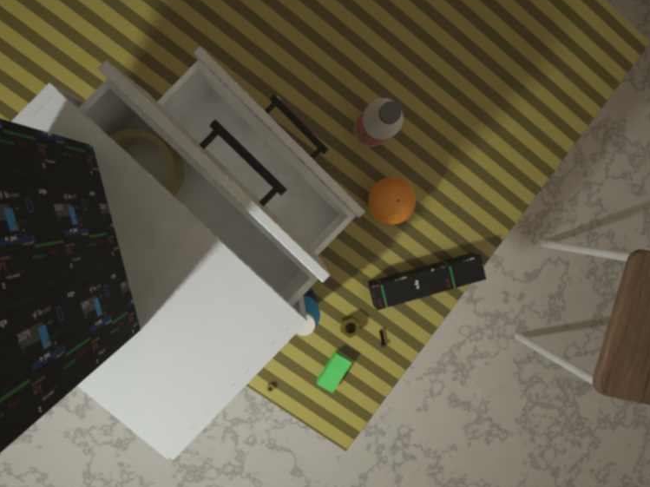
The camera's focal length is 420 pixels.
Query: Which is nearer to the camera, would you say: the point at (573, 48) or the point at (367, 110)?
Result: the point at (367, 110)
Query: distance the box located at (426, 280) and the block located at (333, 371)
Result: 230 mm
Query: Work out how far the point at (513, 377) is from the camera's viewpoint.
Result: 1685 mm
Query: Please verify whether the lens is less than 400 mm from the block located at (333, 371). (yes/no)
Result: no
Query: Guess how far the nut located at (352, 332) is from the lens.
Result: 754 mm
Query: Does the camera see the point at (446, 463) from a shorter distance than the box located at (426, 280)? (yes/no)
Result: no
Query: Estimate depth: the bottle located at (378, 122).
Result: 611 mm
Query: Tell me the distance between the camera and the point at (441, 342).
Result: 1644 mm
